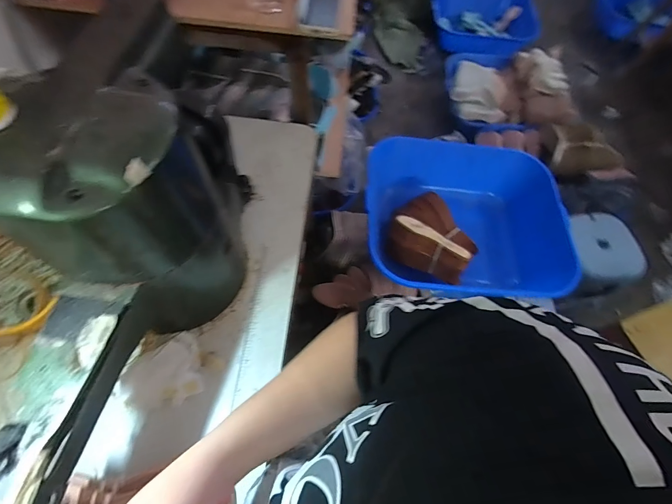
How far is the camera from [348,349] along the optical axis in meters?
0.357

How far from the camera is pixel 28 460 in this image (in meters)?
0.301

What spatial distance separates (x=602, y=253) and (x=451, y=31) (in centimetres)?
159.6

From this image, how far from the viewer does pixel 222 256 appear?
0.487 meters

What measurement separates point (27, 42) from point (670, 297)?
7.111 ft

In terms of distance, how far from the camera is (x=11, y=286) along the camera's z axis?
0.491 m

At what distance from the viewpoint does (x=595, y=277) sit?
4.202 ft

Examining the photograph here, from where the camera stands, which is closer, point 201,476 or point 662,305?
point 201,476

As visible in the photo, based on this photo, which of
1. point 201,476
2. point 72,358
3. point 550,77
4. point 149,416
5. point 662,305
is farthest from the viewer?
point 550,77

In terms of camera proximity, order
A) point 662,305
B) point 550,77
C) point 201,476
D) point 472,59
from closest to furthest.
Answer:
1. point 201,476
2. point 662,305
3. point 550,77
4. point 472,59

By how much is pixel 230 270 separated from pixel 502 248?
0.953m

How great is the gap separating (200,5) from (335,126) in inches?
20.39

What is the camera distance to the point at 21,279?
0.498 m

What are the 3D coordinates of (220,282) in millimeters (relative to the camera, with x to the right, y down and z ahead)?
(-179, 48, 521)

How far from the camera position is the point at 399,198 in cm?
114.9

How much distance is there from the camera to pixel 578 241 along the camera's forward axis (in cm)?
127.7

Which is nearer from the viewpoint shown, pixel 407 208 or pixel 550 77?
pixel 407 208

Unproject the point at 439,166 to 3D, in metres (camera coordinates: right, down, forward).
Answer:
(0.373, -0.306, 1.207)

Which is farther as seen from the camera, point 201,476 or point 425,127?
point 425,127

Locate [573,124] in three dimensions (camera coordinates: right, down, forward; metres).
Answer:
(0.975, -0.521, 1.377)

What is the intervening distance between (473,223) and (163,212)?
3.534 ft

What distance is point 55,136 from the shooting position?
0.279m

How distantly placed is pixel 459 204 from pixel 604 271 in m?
0.613
